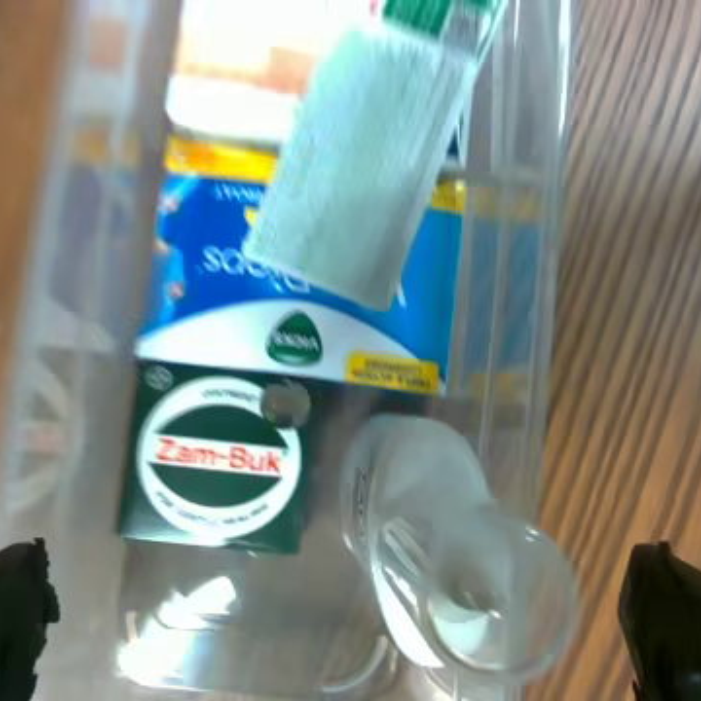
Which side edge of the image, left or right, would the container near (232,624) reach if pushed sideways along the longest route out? right
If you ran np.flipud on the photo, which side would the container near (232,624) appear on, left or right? left
